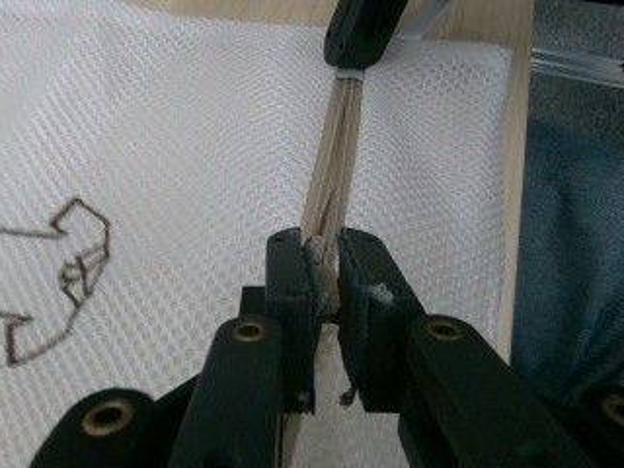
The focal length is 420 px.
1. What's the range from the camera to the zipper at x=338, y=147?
about 17.9 centimetres
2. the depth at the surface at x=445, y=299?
about 14.8 centimetres
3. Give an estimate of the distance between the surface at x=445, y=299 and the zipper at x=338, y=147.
about 7.5 centimetres
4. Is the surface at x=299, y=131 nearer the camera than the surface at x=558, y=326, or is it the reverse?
the surface at x=299, y=131
